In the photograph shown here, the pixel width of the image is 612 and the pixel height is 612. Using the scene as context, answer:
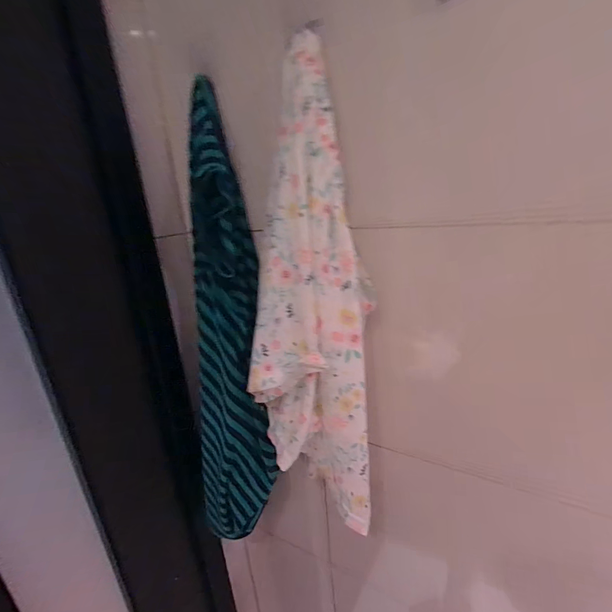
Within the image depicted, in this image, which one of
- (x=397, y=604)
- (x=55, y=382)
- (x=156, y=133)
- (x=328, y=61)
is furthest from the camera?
(x=397, y=604)

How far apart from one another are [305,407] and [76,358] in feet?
0.97

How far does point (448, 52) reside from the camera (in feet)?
1.33

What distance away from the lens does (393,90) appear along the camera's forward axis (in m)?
0.41

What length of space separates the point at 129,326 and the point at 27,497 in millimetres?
243

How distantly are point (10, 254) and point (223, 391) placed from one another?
0.974 ft

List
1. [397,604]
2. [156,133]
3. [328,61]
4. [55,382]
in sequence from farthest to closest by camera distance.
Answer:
[397,604], [156,133], [55,382], [328,61]

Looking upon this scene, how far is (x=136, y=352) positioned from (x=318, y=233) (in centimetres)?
33.4

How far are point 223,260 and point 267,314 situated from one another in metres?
0.12

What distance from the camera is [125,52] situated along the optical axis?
48.5 centimetres

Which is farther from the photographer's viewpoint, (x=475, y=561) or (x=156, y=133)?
(x=475, y=561)

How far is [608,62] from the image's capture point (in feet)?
1.32

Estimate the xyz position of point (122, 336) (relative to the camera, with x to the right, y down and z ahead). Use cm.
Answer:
(-26.0, 4.5, 51.5)

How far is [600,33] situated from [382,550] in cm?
162.4

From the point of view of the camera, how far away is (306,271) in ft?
1.28

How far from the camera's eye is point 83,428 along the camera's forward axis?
1.572 feet

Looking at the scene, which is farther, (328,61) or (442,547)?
(442,547)

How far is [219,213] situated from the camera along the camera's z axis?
471mm

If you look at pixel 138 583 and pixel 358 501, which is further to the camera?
pixel 138 583

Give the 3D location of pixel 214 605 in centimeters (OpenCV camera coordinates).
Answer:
(-18.4, 60.0, 69.5)

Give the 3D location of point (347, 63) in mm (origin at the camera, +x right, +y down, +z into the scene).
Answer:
(43, -250, 394)

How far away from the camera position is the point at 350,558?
1.34m

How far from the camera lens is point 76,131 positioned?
46.1 centimetres
